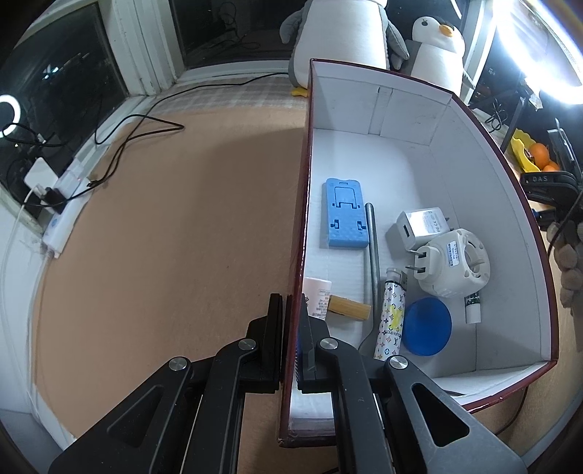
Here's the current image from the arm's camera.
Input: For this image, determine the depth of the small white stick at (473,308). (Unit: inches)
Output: I'd say 6.1 inches.
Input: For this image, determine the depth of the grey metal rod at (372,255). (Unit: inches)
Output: I'd say 7.6 inches.
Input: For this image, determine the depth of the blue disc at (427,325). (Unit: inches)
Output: I'd say 5.9 inches.
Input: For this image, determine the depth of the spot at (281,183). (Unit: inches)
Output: I'd say 9.3 inches.
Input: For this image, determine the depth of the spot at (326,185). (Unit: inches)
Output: I'd say 8.9 inches.
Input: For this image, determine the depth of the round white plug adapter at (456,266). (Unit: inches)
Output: I'd say 5.3 inches.
